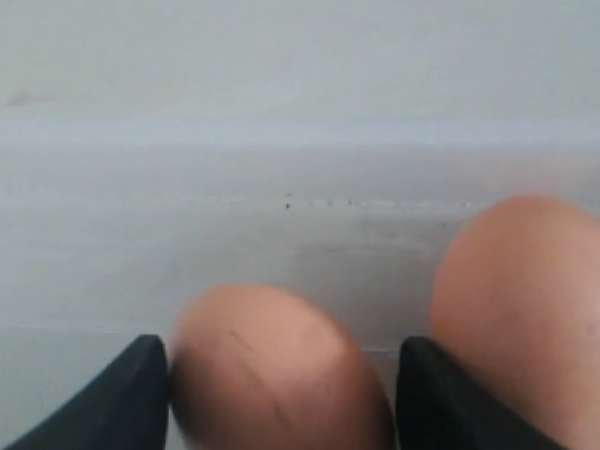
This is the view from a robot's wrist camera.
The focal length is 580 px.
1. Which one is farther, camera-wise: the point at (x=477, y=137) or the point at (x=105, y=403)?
The point at (x=477, y=137), it's more distant.
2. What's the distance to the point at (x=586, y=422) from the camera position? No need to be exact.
Maybe 95 millimeters.
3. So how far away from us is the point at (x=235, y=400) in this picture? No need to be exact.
It's about 105 millimeters away.
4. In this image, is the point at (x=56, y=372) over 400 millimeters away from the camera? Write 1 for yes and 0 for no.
0
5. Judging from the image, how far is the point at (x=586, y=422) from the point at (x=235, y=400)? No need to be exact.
approx 59 millimeters
